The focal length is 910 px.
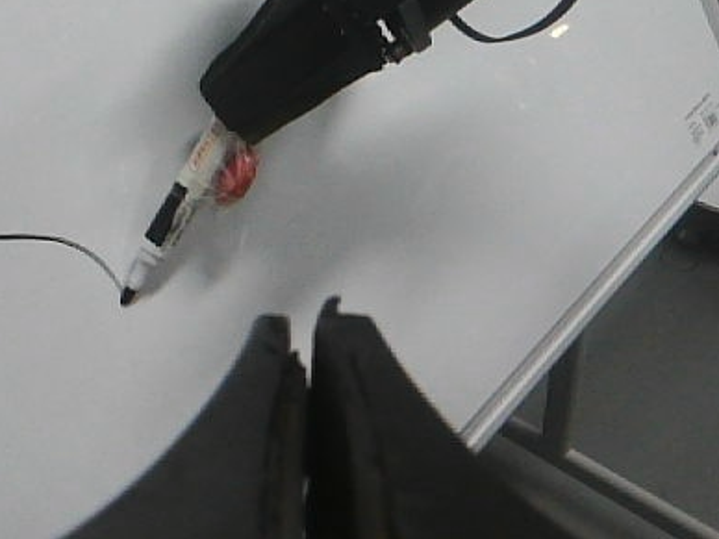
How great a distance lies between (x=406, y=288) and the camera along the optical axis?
0.512m

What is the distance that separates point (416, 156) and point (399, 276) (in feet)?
0.230

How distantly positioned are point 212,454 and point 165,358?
0.336 metres

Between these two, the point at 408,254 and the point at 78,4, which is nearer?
the point at 78,4

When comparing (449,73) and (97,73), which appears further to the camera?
(449,73)

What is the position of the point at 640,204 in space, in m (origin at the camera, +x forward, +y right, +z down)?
(0.664, 0.201, -0.047)

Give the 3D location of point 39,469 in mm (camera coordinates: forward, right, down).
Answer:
(378, -131, 81)

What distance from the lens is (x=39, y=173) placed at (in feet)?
1.245

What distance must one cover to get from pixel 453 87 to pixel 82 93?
234 millimetres

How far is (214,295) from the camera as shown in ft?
1.417

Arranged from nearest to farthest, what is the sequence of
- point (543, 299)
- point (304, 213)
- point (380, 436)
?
point (380, 436), point (304, 213), point (543, 299)

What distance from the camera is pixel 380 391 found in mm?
102

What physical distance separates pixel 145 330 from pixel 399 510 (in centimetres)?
34.4

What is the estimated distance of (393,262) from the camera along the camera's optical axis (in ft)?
1.658

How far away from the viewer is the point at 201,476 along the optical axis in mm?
84

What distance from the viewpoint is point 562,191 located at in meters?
0.604

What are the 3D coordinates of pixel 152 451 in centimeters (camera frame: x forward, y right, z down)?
(41.1, -9.2, 8.0)

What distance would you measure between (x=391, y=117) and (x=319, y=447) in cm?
41.1

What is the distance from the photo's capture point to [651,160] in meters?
0.675

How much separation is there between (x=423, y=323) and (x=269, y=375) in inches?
16.33

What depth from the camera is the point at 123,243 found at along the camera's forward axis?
1.323 ft

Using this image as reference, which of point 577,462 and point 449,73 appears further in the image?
point 577,462

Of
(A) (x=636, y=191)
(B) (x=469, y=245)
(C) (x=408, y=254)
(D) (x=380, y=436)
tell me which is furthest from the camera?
(A) (x=636, y=191)
